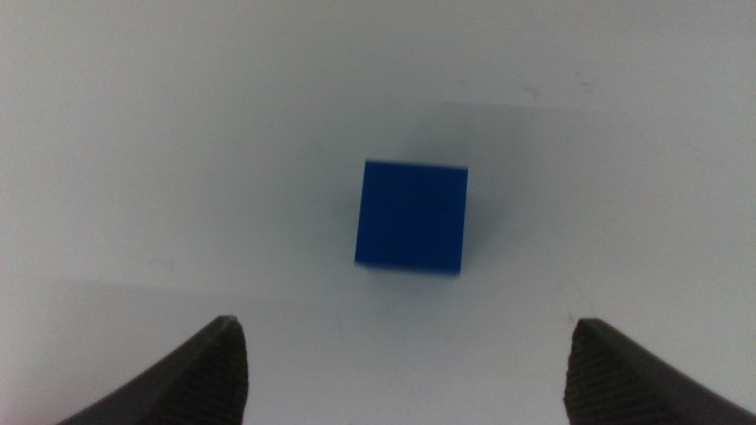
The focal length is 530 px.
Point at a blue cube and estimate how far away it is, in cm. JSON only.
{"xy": [410, 229], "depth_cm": 25.4}
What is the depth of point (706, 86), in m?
0.304
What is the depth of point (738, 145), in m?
0.296
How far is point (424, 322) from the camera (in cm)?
29.7
